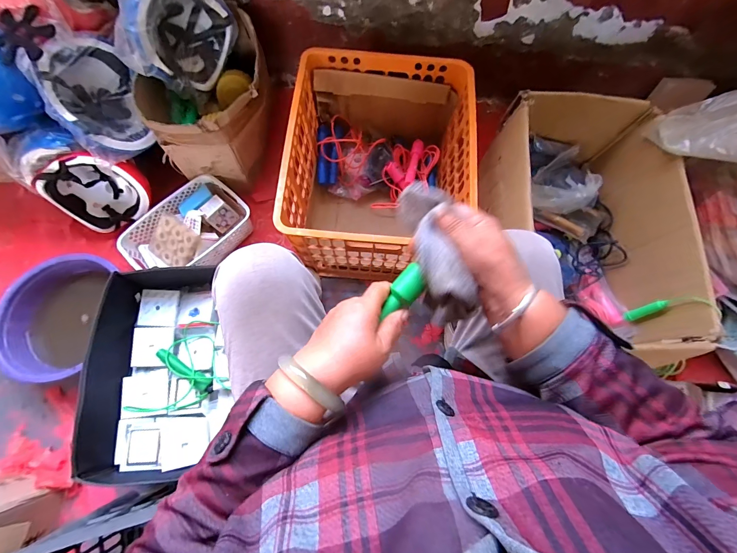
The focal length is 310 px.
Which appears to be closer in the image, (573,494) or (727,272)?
(573,494)

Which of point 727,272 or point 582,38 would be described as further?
point 582,38

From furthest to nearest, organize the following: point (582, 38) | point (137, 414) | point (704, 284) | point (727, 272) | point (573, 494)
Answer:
point (582, 38) → point (727, 272) → point (137, 414) → point (704, 284) → point (573, 494)

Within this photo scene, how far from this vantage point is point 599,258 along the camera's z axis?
0.81m

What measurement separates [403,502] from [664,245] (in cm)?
78.9

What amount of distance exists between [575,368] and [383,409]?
177 millimetres

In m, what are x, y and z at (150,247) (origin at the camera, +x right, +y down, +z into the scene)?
(-0.581, -0.076, 0.838)

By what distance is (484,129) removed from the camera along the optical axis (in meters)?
1.11

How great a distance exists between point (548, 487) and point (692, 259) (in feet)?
2.29

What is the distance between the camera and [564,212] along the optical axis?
83.0cm

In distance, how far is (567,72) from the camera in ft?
3.20

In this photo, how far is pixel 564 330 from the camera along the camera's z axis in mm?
287

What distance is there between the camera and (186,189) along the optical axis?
855 mm

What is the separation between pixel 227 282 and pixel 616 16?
3.888 ft

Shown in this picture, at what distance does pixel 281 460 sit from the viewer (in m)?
0.26

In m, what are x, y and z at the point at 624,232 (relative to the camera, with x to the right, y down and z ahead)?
(0.618, -0.105, 0.762)

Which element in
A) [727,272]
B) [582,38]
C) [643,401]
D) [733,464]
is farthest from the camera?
[582,38]

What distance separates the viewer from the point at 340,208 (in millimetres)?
932

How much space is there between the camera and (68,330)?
0.79 m

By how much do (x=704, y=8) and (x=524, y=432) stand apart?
132.4cm

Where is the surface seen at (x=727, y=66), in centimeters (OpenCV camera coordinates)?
(116.3, -68.0, 102.0)

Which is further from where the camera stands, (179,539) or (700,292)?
(700,292)

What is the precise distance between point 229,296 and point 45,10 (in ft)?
2.52
